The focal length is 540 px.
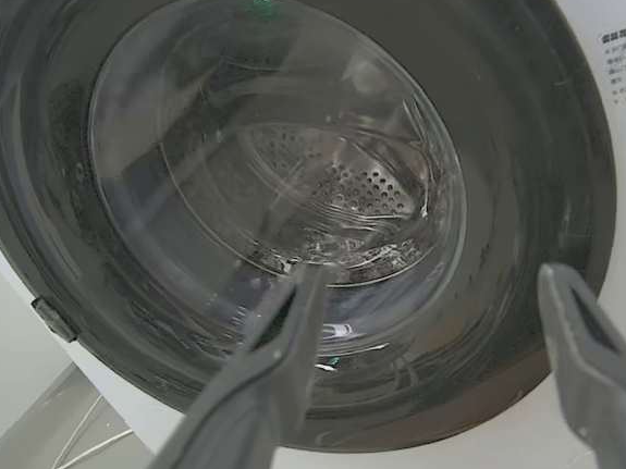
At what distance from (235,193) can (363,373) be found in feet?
0.649

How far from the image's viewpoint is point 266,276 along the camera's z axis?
1.739 feet

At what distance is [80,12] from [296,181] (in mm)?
194

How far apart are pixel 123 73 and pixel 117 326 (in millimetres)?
224

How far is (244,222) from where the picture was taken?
20.31 inches

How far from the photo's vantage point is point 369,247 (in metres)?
0.486

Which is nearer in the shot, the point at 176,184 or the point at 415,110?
the point at 415,110

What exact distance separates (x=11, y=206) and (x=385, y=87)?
0.320 meters

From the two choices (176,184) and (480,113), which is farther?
(176,184)

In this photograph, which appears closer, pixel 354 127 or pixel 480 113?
pixel 480 113

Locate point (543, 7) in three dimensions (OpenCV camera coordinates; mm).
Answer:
(122, -123, 272)

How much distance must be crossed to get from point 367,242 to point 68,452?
1076mm

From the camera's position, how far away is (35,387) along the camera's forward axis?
1.465 m

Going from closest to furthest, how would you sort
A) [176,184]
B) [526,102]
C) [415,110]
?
[526,102], [415,110], [176,184]

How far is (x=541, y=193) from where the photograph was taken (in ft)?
1.090

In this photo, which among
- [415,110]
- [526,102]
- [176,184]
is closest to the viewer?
[526,102]

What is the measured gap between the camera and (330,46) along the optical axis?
0.394 metres

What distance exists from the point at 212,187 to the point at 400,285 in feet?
0.615

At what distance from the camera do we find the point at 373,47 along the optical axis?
1.176ft

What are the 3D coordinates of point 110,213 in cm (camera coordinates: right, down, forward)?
(-16.9, -1.7, 50.0)

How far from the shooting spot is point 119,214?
0.503 metres

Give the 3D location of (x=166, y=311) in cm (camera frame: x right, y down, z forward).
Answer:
(-13.1, 7.1, 52.5)

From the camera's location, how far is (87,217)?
496mm
